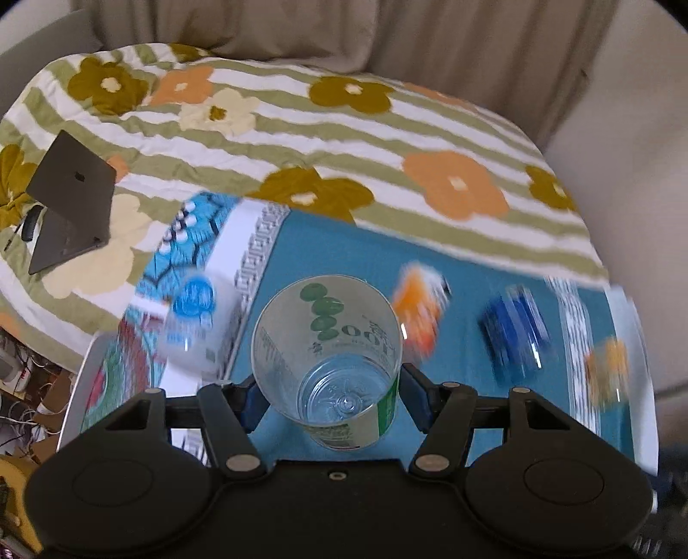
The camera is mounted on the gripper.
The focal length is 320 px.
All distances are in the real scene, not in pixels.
how far between pixel (536,385) and pixel (426,158)
Round it.
65cm.
Give a pixel on the blue cloth, and its distance along the optical axis in cm.
(456,357), 32cm
Locate a laptop with one point.
(69,202)
Which one is farther, camera-wise: pixel (352,76) or pixel (315,480)?
Pixel (352,76).
Find a white-and-blue cup and give the pixel.
(198,318)
